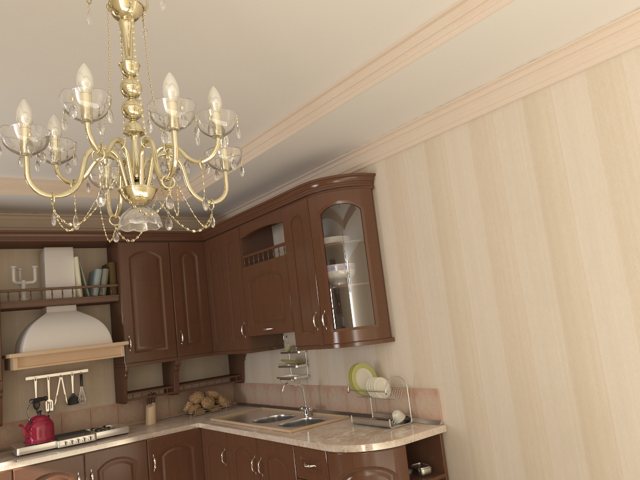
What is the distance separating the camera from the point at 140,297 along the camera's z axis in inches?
168

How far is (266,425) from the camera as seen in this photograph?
140 inches

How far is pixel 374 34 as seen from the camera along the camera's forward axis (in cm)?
231

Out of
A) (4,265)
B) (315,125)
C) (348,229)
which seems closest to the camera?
(315,125)

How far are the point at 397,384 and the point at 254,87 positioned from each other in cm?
186

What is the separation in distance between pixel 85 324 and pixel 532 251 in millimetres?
3051

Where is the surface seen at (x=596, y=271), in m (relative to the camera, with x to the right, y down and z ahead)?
(1.16, 0.13, 2.32)

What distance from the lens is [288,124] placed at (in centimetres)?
311

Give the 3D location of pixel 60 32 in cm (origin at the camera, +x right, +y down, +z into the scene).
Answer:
(-95, -76, 203)

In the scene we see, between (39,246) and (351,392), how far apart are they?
2510 mm

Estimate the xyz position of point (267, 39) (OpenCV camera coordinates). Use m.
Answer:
(-0.21, -0.81, 2.25)

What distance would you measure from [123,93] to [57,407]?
3.46 metres

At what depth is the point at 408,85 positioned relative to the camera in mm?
2612

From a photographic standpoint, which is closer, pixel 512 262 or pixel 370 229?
pixel 512 262

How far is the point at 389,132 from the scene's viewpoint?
325cm

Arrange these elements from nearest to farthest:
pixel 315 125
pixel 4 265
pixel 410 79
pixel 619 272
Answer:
pixel 619 272 → pixel 410 79 → pixel 315 125 → pixel 4 265

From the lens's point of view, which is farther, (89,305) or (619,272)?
(89,305)

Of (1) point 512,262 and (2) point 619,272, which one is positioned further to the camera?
(1) point 512,262

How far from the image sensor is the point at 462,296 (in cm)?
288

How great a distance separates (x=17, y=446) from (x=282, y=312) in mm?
1899

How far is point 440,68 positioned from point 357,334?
5.06ft

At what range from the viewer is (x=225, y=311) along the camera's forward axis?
4337mm

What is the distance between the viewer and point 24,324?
158 inches
